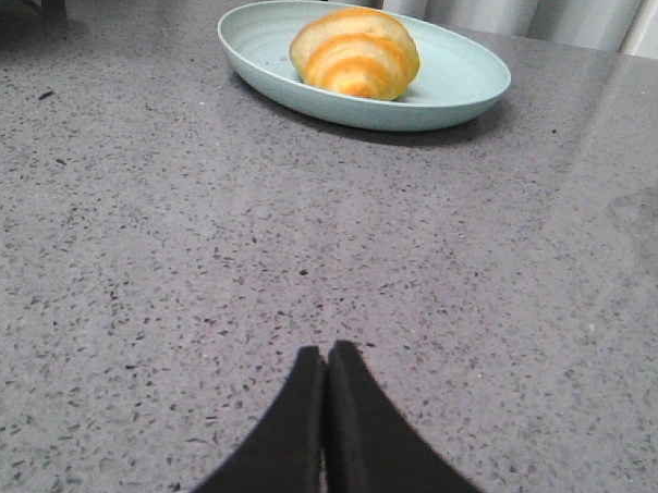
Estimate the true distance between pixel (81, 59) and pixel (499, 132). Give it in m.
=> 0.280
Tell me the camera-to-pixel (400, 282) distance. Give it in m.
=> 0.221
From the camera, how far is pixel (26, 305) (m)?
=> 0.181
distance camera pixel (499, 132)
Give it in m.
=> 0.360
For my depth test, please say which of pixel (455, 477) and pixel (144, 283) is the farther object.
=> pixel (144, 283)
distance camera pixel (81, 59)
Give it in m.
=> 0.349
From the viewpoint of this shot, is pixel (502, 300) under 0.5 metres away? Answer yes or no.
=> yes
